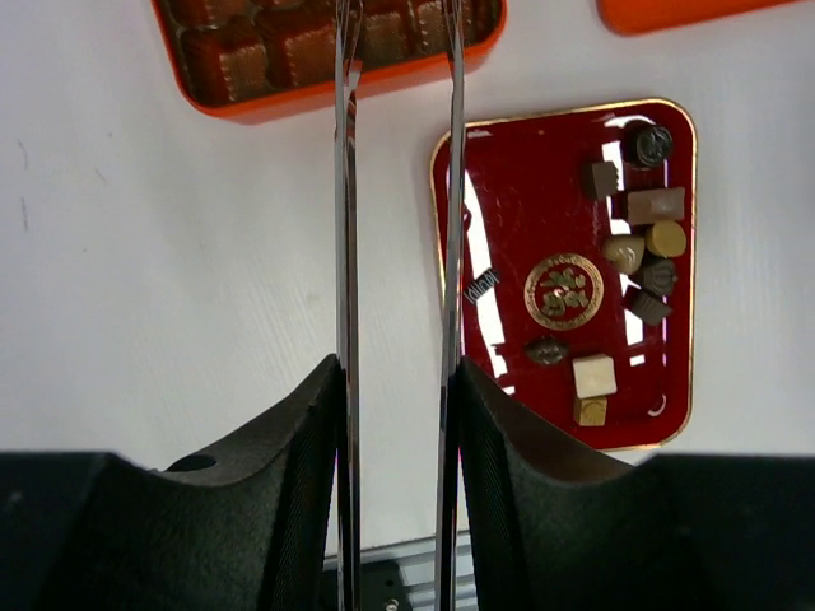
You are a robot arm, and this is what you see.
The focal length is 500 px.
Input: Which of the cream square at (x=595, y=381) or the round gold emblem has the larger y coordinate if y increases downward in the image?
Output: The cream square
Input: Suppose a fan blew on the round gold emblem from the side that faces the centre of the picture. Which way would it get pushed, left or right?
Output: Right
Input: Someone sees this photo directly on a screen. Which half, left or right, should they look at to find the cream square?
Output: Right
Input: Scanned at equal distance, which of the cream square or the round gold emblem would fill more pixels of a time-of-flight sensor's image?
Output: The round gold emblem
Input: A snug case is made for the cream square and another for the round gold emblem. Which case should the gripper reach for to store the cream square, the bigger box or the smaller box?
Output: The smaller box
